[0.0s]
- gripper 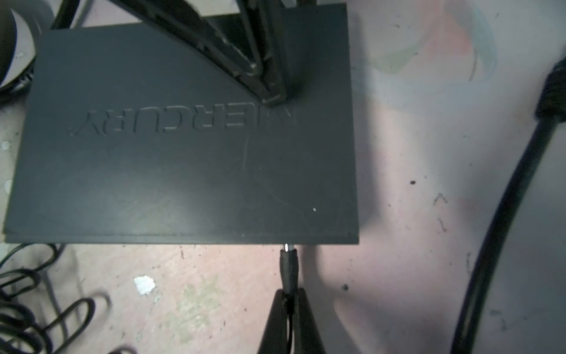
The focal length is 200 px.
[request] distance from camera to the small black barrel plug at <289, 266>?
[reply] 9 cm from the camera.
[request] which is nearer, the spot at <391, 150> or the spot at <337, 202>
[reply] The spot at <337, 202> is nearer the lens.
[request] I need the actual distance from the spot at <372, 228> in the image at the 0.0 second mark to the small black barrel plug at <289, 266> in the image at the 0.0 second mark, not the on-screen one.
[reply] My estimate is 5 cm.
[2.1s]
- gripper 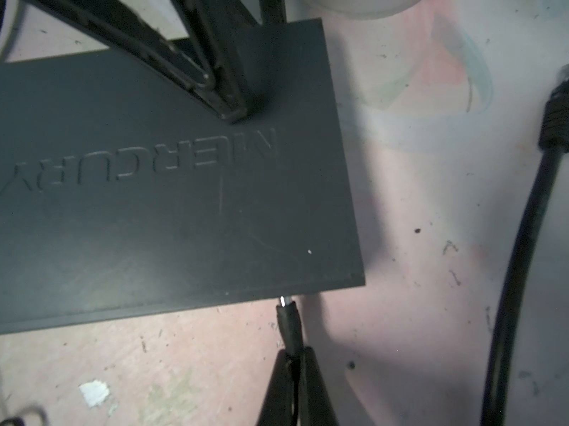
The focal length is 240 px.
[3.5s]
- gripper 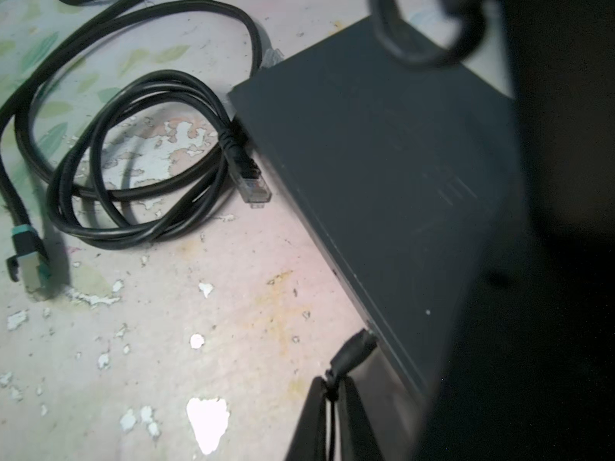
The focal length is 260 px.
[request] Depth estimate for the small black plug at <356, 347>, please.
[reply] Estimated at 10 cm.
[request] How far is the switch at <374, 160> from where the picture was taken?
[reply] The depth is 11 cm.
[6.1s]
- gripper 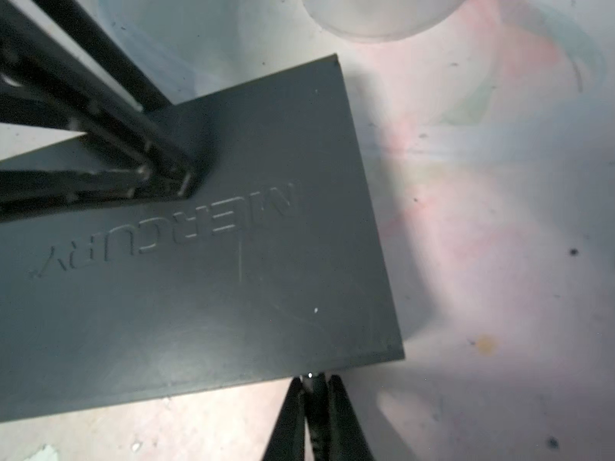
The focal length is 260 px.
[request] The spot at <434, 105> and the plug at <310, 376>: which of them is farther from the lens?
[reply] The spot at <434, 105> is further.
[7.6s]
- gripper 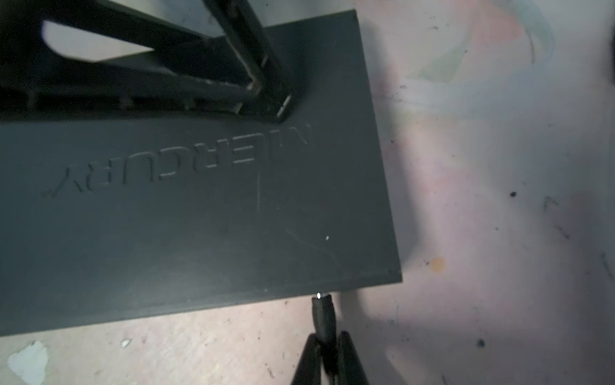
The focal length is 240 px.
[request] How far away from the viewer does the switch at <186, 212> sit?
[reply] Maybe 10 cm.
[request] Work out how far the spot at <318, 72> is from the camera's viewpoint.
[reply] About 11 cm.
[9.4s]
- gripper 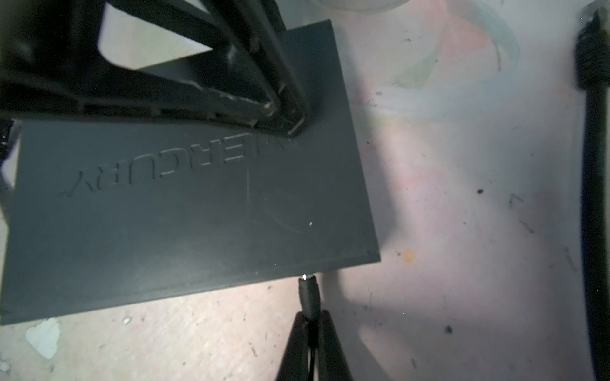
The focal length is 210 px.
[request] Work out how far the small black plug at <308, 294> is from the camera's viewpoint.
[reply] It's about 9 cm away.
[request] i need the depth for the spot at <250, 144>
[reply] Estimated at 10 cm.
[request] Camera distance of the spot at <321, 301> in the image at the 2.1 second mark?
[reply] Somewhere near 10 cm.
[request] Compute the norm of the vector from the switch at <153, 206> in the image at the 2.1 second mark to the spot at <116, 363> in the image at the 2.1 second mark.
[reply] About 7 cm apart.
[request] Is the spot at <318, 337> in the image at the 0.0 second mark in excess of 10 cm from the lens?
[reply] No
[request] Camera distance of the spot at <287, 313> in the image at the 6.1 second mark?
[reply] 8 cm.
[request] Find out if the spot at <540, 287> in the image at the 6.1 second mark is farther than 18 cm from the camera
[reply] No
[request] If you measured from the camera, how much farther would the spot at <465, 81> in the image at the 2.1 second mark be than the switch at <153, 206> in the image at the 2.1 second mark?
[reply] The spot at <465, 81> in the image at the 2.1 second mark is farther by 3 cm.
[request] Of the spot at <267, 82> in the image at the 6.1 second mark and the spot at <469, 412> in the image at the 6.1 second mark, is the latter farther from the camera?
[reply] No
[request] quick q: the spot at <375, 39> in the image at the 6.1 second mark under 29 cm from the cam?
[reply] Yes
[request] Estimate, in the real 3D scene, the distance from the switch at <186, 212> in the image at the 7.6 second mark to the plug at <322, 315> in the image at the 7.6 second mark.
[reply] Approximately 6 cm.
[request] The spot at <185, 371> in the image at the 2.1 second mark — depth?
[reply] I'd say 10 cm.
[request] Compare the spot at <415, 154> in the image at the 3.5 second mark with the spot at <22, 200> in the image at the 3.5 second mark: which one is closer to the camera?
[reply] The nearer one is the spot at <415, 154> in the image at the 3.5 second mark.
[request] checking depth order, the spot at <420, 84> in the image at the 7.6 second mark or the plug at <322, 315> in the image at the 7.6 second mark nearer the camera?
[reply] Pretty sure it's the plug at <322, 315> in the image at the 7.6 second mark.
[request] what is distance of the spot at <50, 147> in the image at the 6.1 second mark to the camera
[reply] It's 12 cm away.
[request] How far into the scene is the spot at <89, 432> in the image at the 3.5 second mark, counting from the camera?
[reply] Looks like 12 cm.
